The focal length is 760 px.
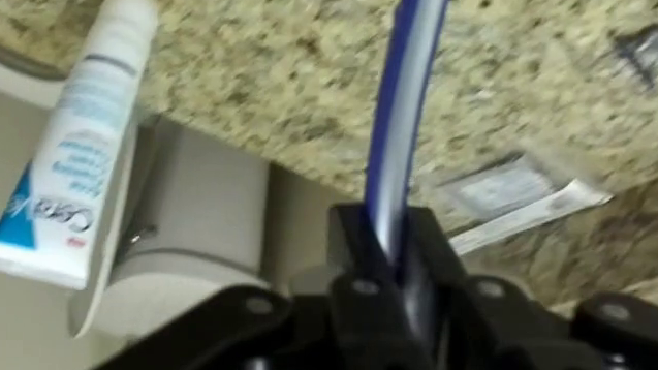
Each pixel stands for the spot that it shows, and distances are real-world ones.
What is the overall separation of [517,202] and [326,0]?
0.846ft

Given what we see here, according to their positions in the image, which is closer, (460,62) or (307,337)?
(307,337)

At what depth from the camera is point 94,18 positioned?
50.3 centimetres

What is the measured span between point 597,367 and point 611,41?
1.234 ft

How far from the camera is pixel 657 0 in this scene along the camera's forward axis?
40.9 centimetres

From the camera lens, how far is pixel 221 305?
11.9 cm

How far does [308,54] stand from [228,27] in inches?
2.19

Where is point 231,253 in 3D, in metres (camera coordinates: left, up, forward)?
(0.147, -0.104, 1.135)

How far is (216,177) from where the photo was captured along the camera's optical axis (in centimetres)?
116.0

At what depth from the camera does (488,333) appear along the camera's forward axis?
11.9 centimetres

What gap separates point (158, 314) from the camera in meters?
1.328

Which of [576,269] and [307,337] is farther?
[576,269]

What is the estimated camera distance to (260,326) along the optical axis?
11.3 cm

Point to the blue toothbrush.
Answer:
[423, 22]

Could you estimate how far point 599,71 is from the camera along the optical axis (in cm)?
46.5

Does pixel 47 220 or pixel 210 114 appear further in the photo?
pixel 210 114

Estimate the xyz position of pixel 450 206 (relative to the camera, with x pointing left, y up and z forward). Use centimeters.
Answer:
(-10.1, -1.8, 64.9)

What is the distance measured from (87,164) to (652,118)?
0.347 metres
